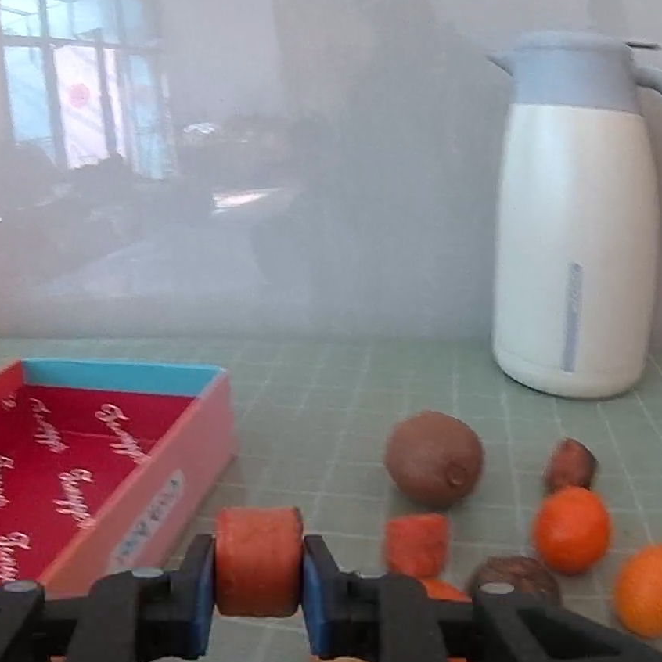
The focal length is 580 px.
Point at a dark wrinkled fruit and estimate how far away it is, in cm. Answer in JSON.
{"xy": [573, 466], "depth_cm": 27.2}
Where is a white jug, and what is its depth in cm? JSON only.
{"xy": [577, 198], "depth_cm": 32.3}
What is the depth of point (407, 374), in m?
0.44
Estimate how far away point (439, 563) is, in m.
0.25
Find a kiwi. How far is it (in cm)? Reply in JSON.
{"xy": [434, 456], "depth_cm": 27.6}
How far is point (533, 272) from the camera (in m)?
0.36
